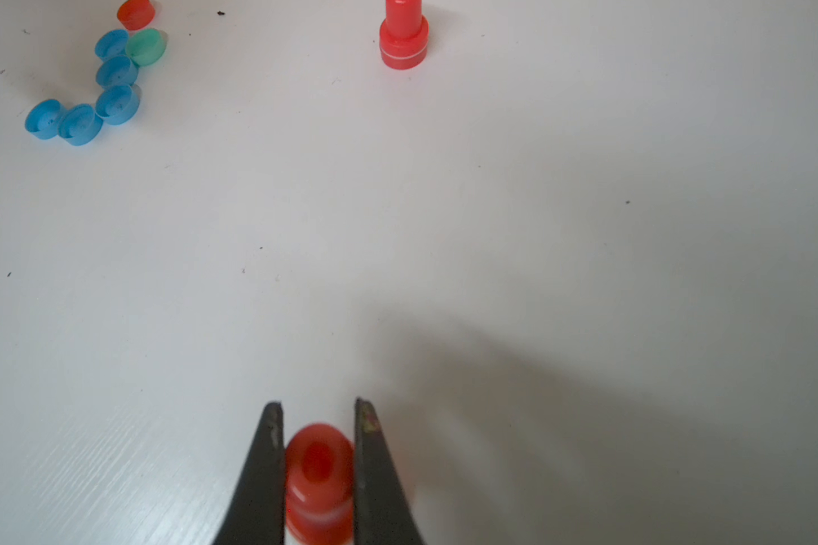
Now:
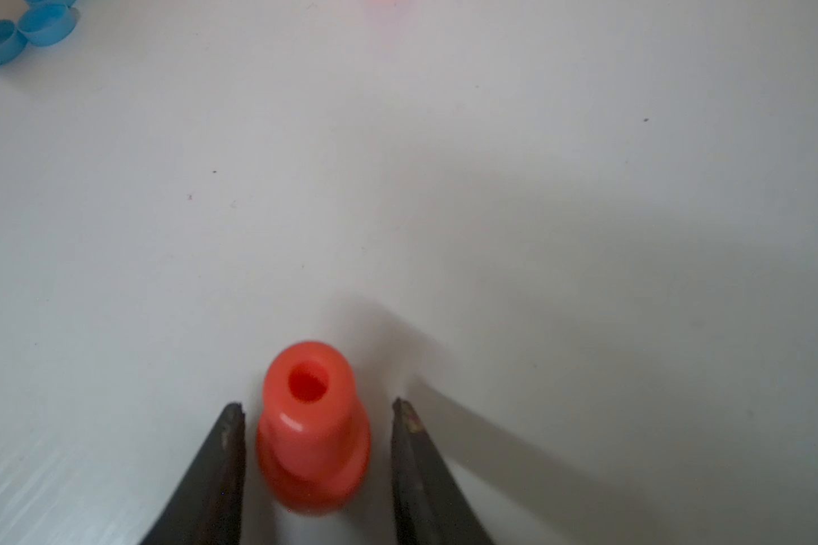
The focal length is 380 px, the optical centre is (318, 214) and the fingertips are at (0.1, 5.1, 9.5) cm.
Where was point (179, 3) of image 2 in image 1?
[223, 78]
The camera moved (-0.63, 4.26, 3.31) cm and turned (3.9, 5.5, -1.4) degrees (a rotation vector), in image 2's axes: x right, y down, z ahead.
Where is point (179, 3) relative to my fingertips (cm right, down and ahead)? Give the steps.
Same point in image 1: (223, 78)
Lens distortion: small
Without the rotation = (223, 78) rotated by (-3.9, -5.5, 1.4) degrees = (189, 100)
Parallax in y = 100 - 3 = 97 px
Pixels from centre = 100 - 214 = -114 px
Depth = (focal length * move down - pixels from centre * move ahead) / parallax = (380 * 4.26 - (-114) * 3.31) / 97 = (1618.8 - (-377.34)) / 97 = 1996.14 / 97 = 20.6 cm
Right of the camera: about -7.6 cm
Down from the camera: about -10.7 cm
From the fingertips = (right, down, depth) - fingertips = (-7.6, -10.7, 20.6) - (0.1, 5.1, 9.5) = (-7.7, -15.8, 11.1) cm
Between the fingers? no
